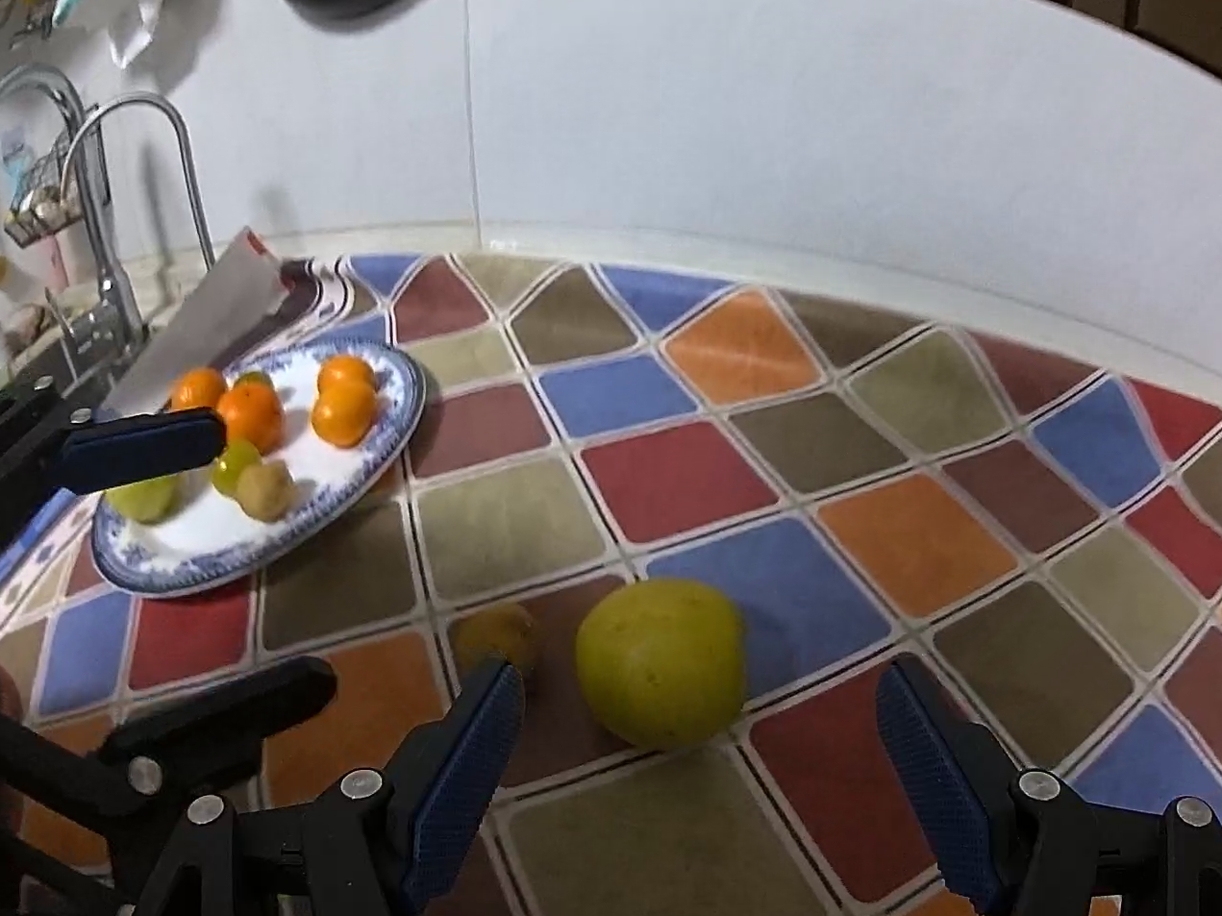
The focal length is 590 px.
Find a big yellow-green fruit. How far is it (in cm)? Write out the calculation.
Pixel: (656, 654)
Edges: (656, 578), (664, 748)
Apparent size = sqrt((664 - 656)^2 + (748 - 578)^2) = 170 px
Actual size: about 4.6 cm
Depth = focal length * actual size / apparent size = 590 * 4.6 / 170 = 16.0 cm
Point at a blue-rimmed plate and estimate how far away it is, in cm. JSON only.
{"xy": [208, 545], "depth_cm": 20.3}
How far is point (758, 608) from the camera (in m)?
0.209
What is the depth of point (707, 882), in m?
0.137
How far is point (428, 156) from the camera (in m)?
0.335
